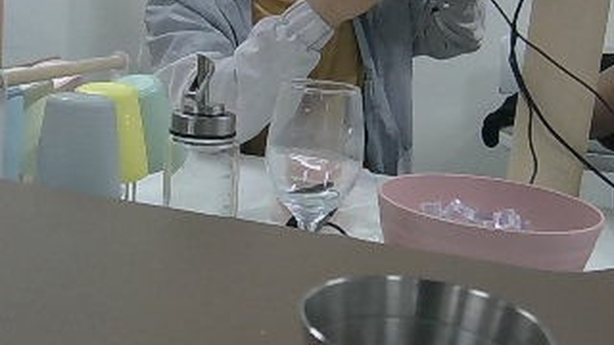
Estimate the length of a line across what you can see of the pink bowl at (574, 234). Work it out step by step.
Real span ~ 17.8 cm
Edge pixels: (379, 200), (596, 236)
Apparent span = sqrt((596 - 379)**2 + (236 - 200)**2) = 220 px
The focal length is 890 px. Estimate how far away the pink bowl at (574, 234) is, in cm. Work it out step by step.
Depth = focal length * real span / apparent span = 890 * 17.8 / 220 = 72.0 cm
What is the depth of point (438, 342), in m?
0.18
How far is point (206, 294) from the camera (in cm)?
48.7
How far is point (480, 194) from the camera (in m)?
0.87
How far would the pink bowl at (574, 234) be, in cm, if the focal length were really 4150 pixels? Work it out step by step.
Depth = focal length * real span / apparent span = 4150 * 17.8 / 220 = 335.8 cm
